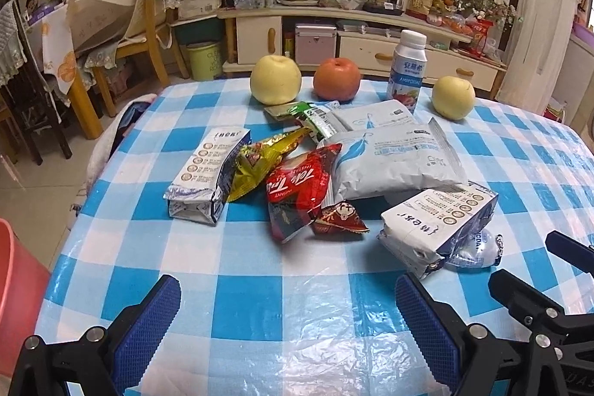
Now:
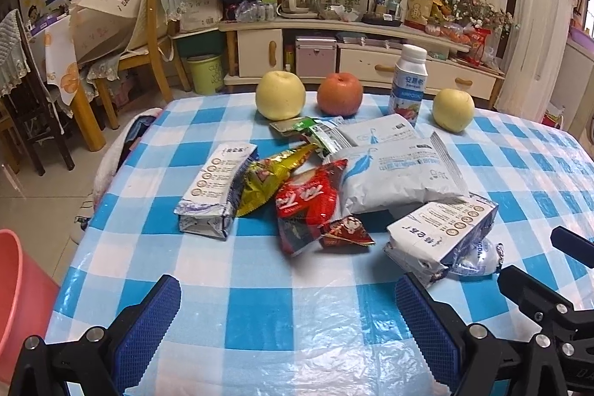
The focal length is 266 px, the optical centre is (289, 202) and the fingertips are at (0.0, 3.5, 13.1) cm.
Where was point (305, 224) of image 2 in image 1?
[295, 209]
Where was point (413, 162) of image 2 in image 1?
[410, 148]
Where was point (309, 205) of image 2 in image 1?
[300, 189]
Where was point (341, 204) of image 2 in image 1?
[334, 189]
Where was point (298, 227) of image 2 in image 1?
[288, 212]
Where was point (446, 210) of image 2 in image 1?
[443, 198]
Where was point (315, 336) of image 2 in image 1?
[304, 327]
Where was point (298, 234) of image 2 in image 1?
[288, 219]
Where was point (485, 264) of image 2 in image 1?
[484, 256]
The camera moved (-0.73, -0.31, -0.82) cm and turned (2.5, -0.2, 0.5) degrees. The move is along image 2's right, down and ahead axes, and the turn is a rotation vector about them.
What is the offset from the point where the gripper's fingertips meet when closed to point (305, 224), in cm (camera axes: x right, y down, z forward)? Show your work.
Match in image 1: (295, 209)
Lens distortion: small
Without the rotation = (295, 209) rotated by (-2.5, 0.2, -0.5) degrees = (296, 221)
Disparity in x = 296 - 305 = -9 px, too small to triangulate
Depth: about 20.1 cm
Right of the camera = (x - centre x) * depth / focal length = (305 - 289) * 20.1 / 266 = 1.2 cm
Down from the camera = (y - centre y) * depth / focal length = (224 - 202) * 20.1 / 266 = 1.7 cm
Offset = (right, down, depth) - fingertips = (1.2, 1.7, 20.1) - (0.0, 3.5, 13.1) = (1.2, -1.8, 7.0) cm
Between the fingers? no
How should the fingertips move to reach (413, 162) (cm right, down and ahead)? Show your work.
Match in image 1: (410, 148)
Lens distortion: too large to triangulate
Depth: about 24.5 cm
Right of the camera: about 12.5 cm
Down from the camera: about -4.0 cm
Offset = (right, down, depth) - fingertips = (12.5, -4.0, 24.5) - (0.0, 3.5, 13.1) = (12.5, -7.5, 11.4) cm
Between the fingers? no
